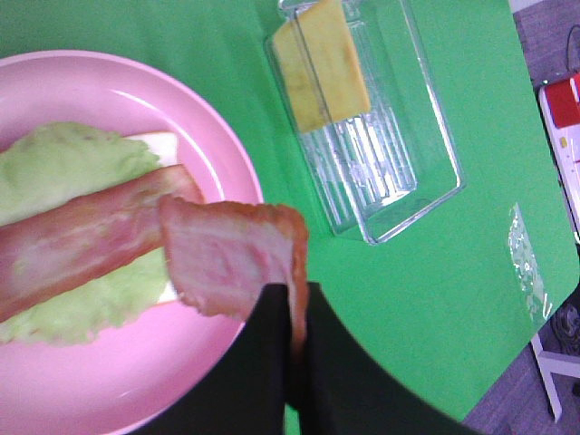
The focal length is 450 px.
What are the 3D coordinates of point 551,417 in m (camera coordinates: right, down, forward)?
(1.035, 0.864, 1.770)

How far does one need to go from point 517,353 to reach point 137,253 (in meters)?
0.462

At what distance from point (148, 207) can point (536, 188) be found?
20.23 inches

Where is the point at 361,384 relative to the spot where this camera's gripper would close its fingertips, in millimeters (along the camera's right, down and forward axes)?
(12, -2, -48)

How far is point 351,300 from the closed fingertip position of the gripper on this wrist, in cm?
27.4

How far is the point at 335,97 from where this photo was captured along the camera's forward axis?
31.2cm

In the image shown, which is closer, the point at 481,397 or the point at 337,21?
the point at 337,21

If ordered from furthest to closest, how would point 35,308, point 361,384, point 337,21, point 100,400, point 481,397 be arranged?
point 481,397
point 337,21
point 100,400
point 35,308
point 361,384

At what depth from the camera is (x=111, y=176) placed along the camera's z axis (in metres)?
0.256

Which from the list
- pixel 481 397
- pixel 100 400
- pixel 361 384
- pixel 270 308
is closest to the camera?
pixel 361 384

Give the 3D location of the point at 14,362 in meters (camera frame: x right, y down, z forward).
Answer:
(-0.144, 0.086, 0.237)

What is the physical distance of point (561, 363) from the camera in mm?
1680

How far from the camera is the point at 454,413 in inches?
17.54

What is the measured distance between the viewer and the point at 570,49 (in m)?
2.105

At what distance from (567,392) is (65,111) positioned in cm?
220.8

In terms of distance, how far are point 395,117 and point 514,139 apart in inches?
8.49

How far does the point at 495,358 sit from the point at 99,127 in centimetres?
46.2

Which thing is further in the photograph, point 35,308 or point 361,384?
point 35,308

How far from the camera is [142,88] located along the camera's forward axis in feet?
0.910

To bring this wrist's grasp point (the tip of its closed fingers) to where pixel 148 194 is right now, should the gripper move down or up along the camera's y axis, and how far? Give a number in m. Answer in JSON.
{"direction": "up", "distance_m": 0.034}

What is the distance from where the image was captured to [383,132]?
425 mm

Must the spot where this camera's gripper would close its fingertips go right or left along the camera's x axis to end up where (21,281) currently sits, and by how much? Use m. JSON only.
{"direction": "left", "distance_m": 0.131}

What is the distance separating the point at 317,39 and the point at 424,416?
0.922 ft

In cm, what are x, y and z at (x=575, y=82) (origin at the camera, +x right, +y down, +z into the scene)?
(89.9, -36.3, 141.6)

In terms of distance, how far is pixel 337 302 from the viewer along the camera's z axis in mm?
375

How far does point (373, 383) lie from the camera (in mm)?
73

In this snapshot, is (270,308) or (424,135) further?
(424,135)
